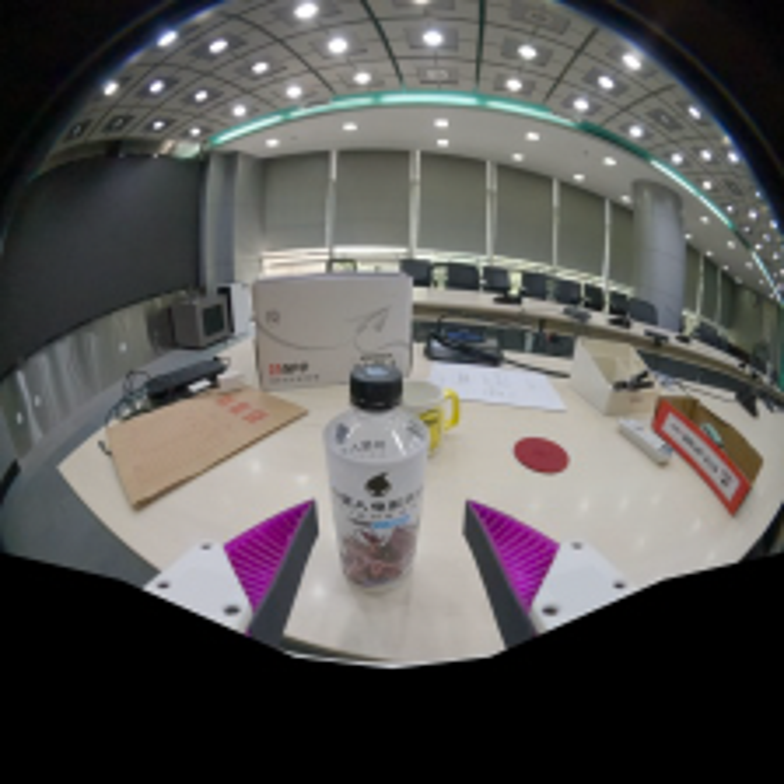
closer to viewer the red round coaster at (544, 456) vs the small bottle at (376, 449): the small bottle
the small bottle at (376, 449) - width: 5.5 cm
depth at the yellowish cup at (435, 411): 38.6 cm
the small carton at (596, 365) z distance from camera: 55.2 cm
